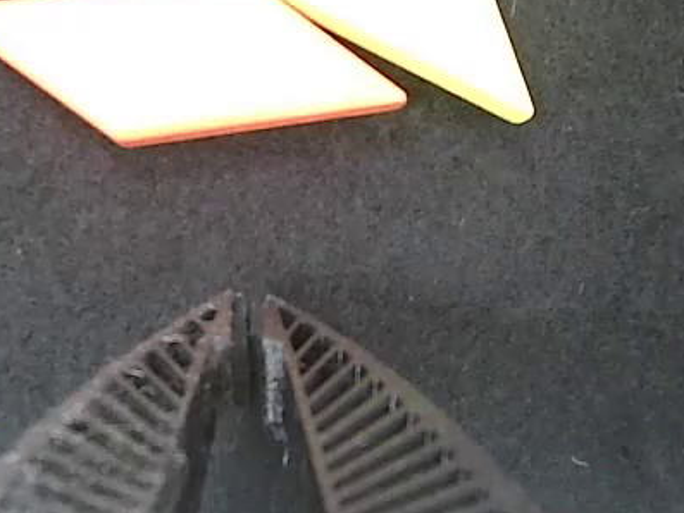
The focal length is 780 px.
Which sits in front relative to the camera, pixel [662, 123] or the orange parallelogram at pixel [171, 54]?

The orange parallelogram at pixel [171, 54] is closer.

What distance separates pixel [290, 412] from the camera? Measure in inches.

4.3in or so.

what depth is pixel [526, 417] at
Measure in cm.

13.9cm, roughly.

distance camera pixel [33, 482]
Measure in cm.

Somewhere near 8.5cm.

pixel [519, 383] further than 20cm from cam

Nope

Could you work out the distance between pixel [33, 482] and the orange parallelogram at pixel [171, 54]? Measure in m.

approx 0.068m

